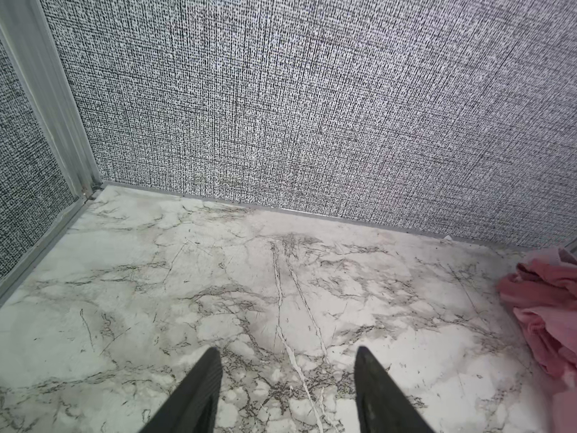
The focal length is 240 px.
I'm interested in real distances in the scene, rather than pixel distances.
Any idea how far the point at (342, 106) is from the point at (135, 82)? ~351 mm.
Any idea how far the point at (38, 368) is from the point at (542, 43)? ~786 mm.
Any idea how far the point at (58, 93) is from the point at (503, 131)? ~786 mm.
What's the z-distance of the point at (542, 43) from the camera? ~382 mm.
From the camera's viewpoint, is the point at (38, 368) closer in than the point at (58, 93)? Yes.
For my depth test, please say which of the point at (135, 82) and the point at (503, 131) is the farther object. The point at (503, 131).
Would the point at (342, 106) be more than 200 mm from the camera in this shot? Yes.
